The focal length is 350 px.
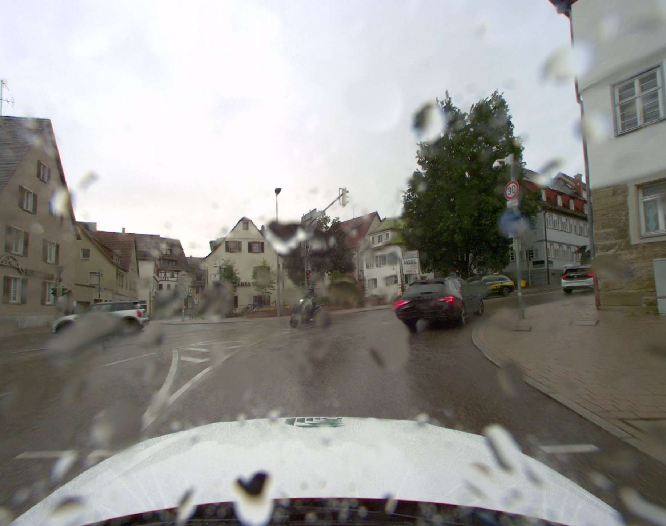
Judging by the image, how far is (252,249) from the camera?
40.0m

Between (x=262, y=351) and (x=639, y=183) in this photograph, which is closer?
(x=262, y=351)

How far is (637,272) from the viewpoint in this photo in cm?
1061

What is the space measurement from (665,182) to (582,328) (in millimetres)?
5273

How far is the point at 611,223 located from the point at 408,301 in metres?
6.50

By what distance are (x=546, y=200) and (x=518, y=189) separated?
3005 cm

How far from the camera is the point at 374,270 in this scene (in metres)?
52.8

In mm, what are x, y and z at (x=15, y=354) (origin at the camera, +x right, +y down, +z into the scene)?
(-8577, 2443, 8798)

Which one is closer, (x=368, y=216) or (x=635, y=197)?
(x=635, y=197)

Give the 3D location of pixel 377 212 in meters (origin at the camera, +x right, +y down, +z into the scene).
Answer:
(7.89, -9.02, 66.34)

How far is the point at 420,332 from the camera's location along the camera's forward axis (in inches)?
396

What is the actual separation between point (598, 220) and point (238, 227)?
34334mm

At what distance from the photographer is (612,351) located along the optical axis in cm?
630

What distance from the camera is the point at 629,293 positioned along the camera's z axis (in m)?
10.7

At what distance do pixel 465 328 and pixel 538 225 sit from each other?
30.9 metres

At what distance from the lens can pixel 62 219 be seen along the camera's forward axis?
92.4 feet

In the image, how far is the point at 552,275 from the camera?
35.1m

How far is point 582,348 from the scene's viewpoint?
6.63 m

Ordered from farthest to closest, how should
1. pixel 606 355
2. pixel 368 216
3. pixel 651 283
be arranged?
1. pixel 368 216
2. pixel 651 283
3. pixel 606 355

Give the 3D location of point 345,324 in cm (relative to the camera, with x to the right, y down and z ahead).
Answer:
(41, 228, 1307)

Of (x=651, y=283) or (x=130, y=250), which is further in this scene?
(x=130, y=250)

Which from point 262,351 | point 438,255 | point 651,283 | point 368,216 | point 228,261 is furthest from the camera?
point 368,216

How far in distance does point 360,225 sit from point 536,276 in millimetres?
34814
